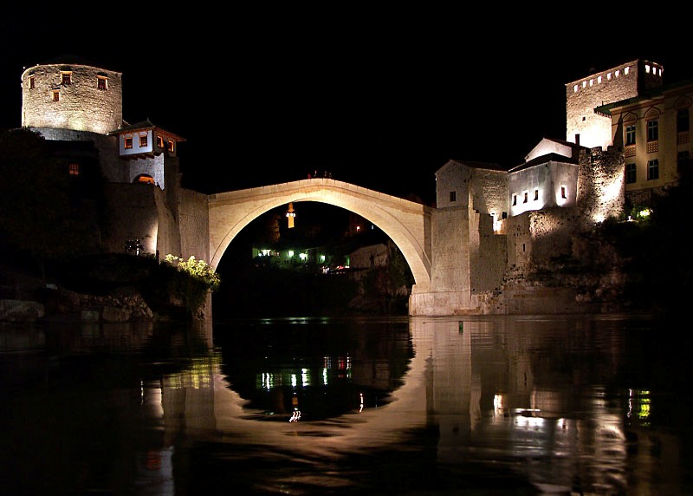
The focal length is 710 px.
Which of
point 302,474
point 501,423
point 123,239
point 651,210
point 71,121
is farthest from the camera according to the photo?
point 71,121

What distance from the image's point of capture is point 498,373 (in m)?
8.79

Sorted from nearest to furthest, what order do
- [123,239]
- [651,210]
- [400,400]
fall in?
[400,400], [651,210], [123,239]

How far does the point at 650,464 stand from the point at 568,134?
53634 millimetres

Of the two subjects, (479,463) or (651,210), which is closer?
(479,463)

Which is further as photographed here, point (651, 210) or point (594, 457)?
point (651, 210)

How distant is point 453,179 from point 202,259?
1875cm

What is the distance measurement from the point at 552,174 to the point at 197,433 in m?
45.4

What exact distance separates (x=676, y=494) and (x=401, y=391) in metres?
3.97

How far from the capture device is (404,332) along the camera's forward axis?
21.7m

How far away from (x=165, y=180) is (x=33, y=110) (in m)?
11.9

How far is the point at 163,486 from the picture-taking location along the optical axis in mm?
3574

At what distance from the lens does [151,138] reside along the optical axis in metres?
43.3

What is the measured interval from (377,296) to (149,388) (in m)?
56.9

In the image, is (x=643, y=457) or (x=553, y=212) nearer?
(x=643, y=457)

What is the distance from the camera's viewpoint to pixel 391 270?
6206 centimetres

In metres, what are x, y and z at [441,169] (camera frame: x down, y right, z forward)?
(-5.59, 6.76, 50.88)

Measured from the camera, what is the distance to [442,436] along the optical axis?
4.77 m

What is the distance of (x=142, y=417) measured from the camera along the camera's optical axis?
5.66m

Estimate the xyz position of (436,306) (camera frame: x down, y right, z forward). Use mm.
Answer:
(4191, 6427, 51156)

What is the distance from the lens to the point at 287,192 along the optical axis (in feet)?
154

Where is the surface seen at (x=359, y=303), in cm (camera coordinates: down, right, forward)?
(511, 123, 6525)

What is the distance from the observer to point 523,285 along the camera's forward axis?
4694 centimetres
